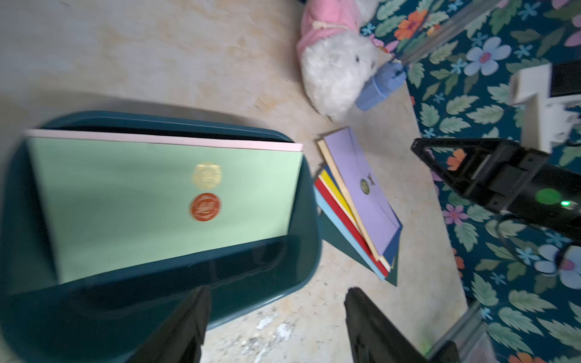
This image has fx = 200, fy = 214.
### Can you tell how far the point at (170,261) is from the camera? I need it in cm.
20 centimetres

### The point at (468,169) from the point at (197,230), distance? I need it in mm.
282 millimetres

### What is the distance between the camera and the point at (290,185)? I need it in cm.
24 centimetres

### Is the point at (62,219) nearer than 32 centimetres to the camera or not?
yes

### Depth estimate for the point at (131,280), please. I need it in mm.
185 millimetres

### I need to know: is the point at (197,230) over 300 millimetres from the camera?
no

